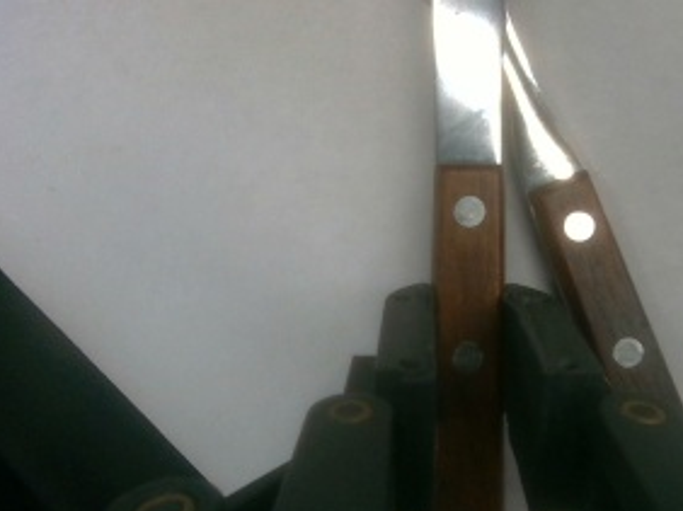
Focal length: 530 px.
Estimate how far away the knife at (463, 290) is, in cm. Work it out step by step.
True span ≈ 1.0 cm
Edge pixels: (437, 290), (500, 290)
Apparent span = 500 - 437 = 63 px
Distance from the camera = focal length * true span / apparent span = 530 * 1.0 / 63 = 8.4 cm
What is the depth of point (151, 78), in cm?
12.0
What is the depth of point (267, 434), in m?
0.119
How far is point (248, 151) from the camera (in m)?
0.119
